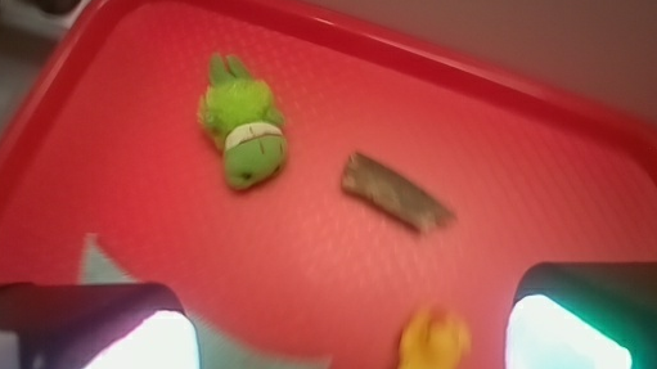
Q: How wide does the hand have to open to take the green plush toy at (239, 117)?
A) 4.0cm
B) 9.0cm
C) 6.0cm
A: A
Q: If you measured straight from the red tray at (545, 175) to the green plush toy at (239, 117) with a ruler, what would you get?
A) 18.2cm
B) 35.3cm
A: A
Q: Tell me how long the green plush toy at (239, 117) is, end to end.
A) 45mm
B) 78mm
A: B
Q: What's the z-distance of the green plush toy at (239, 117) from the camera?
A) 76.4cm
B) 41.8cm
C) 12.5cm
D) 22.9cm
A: D
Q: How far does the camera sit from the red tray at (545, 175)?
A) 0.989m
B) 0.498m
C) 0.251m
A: C
